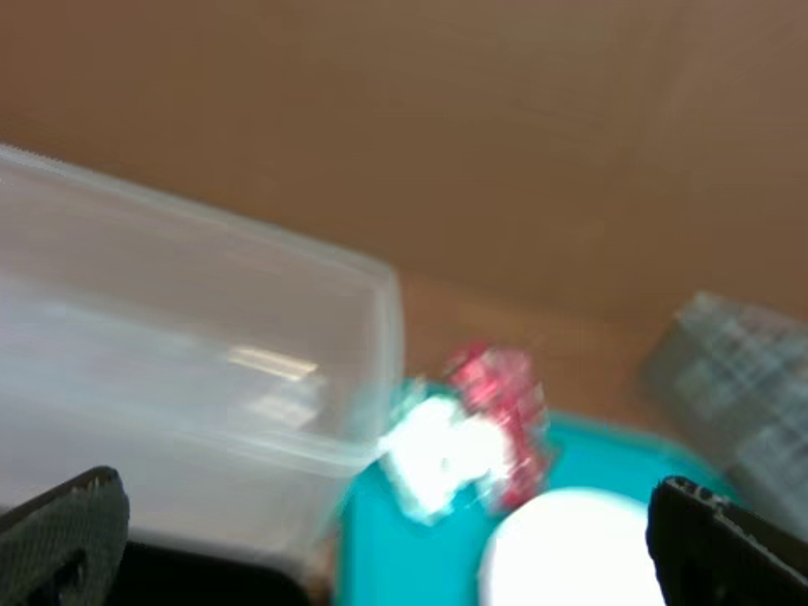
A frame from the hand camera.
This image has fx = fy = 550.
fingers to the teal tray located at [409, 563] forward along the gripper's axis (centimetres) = 13.2
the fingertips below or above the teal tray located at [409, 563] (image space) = above
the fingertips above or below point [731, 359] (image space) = below
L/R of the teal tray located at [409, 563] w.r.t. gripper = right
